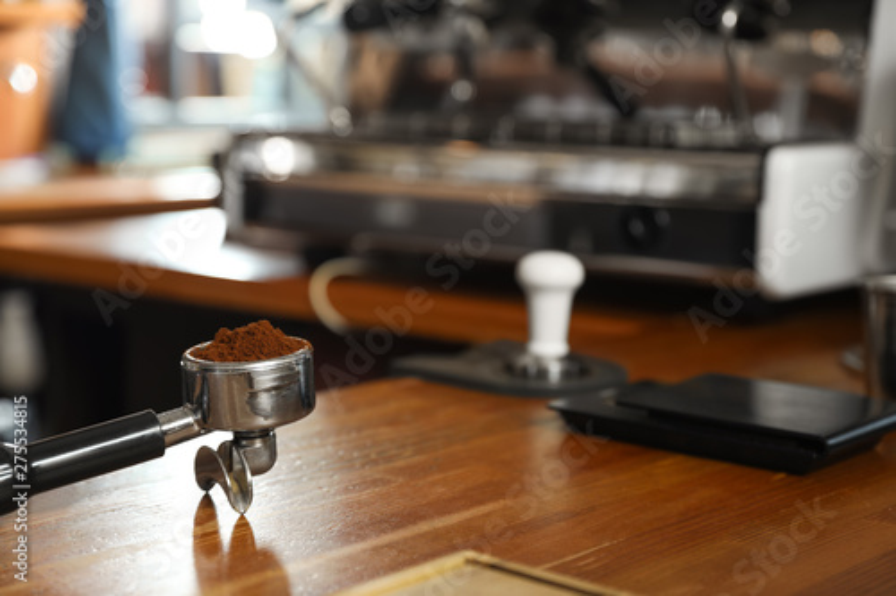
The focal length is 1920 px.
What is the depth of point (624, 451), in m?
1.164
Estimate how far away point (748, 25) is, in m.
1.644
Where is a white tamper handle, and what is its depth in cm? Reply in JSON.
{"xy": [549, 299], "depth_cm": 130.0}
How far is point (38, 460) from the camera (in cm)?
98.8
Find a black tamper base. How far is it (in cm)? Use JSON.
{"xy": [504, 376], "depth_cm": 130.8}
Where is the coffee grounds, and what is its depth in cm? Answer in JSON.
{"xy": [249, 344], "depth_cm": 103.2}
